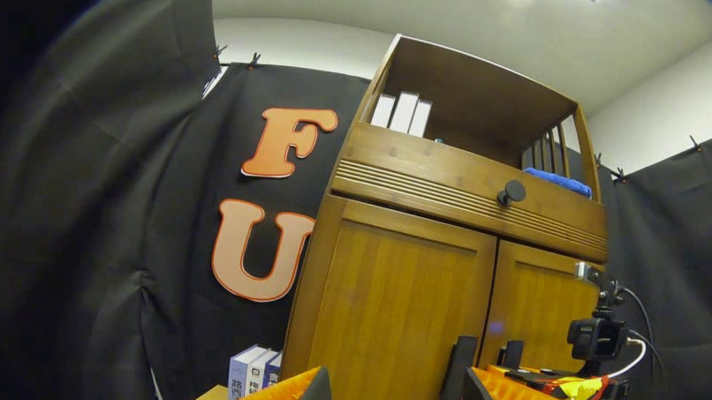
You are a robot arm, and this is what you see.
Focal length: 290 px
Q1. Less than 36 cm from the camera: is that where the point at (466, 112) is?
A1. No

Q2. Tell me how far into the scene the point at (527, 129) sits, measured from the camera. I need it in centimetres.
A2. The estimated depth of the point at (527, 129) from the camera is 82.1 cm.

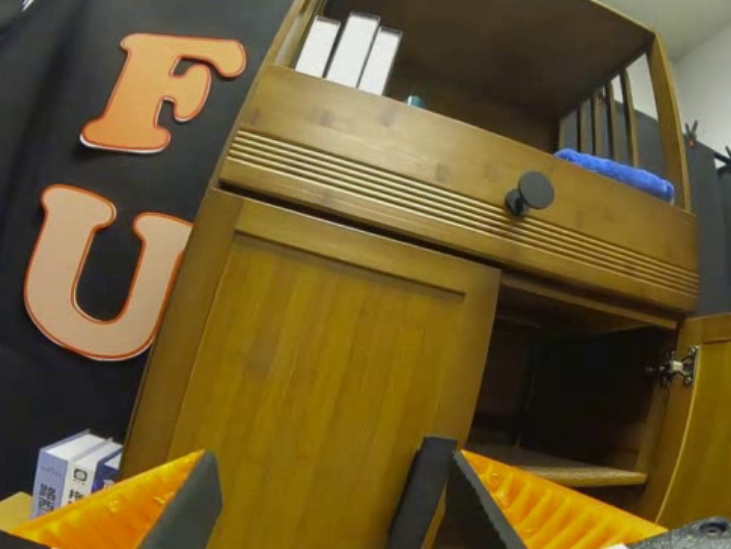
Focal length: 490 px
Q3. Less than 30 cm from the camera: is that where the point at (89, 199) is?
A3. No

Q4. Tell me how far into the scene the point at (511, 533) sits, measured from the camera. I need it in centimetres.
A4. The estimated depth of the point at (511, 533) from the camera is 10.2 cm.

